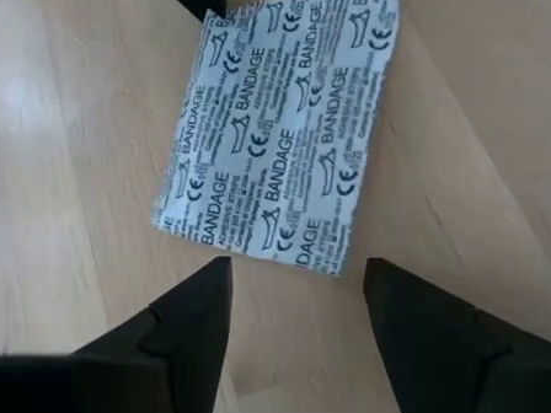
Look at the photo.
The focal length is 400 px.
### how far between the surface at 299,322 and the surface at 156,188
Just about 73mm.

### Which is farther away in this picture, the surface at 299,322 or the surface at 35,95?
The surface at 35,95 is further.

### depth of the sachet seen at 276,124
Maybe 131mm.

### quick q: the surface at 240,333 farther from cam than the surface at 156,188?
nope

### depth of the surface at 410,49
It's roughly 116mm from the lens.

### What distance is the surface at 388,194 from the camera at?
Depth: 113mm.

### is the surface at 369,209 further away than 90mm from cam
yep

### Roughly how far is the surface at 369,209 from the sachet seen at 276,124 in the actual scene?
Around 42mm, point to point.

